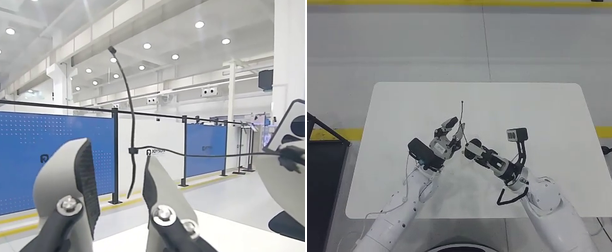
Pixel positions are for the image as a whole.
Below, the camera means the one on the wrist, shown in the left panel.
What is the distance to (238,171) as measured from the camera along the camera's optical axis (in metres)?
4.382

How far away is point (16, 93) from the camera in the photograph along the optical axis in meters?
5.933

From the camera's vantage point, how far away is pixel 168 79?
6.248 meters

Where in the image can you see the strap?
(126,86)

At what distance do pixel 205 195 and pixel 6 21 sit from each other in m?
5.359

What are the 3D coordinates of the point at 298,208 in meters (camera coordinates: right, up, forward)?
(0.065, -0.037, 0.102)

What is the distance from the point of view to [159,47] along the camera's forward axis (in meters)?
6.132

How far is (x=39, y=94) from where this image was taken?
19.991ft

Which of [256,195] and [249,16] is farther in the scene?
[249,16]

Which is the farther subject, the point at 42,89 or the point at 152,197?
the point at 42,89

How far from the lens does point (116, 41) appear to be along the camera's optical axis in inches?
229.44

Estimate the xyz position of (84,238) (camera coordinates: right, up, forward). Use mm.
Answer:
(-27, -47, 82)

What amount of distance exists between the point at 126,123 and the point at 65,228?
275.1 cm

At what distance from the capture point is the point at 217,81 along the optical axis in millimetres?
5853

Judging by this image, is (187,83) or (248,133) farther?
(187,83)

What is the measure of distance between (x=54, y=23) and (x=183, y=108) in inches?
147.56

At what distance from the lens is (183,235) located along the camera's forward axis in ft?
0.251

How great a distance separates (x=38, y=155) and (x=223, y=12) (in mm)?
5136
